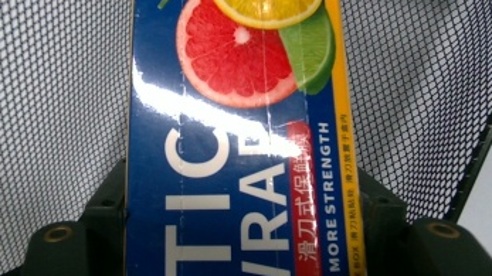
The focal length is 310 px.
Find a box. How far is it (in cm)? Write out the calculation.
Position in the image: (246, 244)
Opposite edges: (128, 151), (354, 150)
Size in the image = sqrt((354 - 128)^2 + (151 - 150)^2) = 226 px
Physical size: about 5.3 cm
Depth = focal length * physical size / size in the image = 310 * 5.3 / 226 = 7.3 cm
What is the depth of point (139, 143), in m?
0.076
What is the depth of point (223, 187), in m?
0.071
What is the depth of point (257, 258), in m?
0.068
